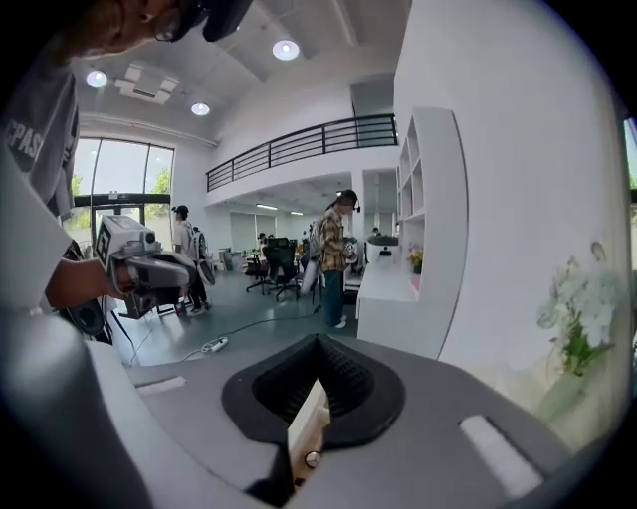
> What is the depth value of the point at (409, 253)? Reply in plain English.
The point at (409, 253) has a depth from the camera of 51.0 in.
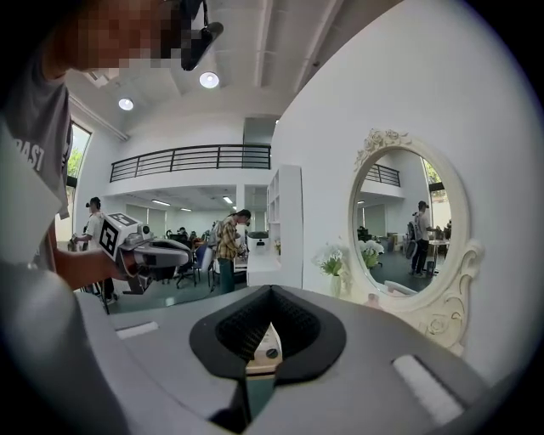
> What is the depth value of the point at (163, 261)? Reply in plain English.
The point at (163, 261) has a depth from the camera of 7.3 in.
